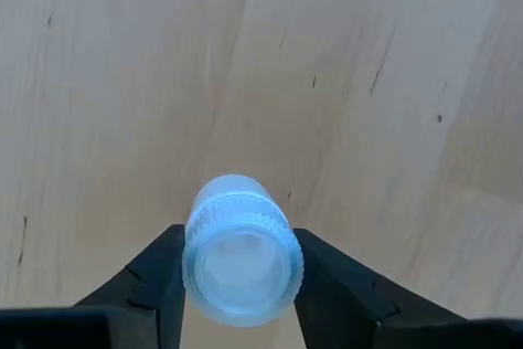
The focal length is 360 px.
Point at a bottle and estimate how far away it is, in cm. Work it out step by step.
Position in the image: (242, 258)
Edges: (184, 250), (300, 250)
Size in pixels = 300 - 184 = 116 px
True size: about 2.8 cm
Depth = focal length * true size / size in pixels = 360 * 2.8 / 116 = 8.7 cm
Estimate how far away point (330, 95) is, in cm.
14.0
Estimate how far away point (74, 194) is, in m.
0.145
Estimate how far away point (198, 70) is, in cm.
13.8
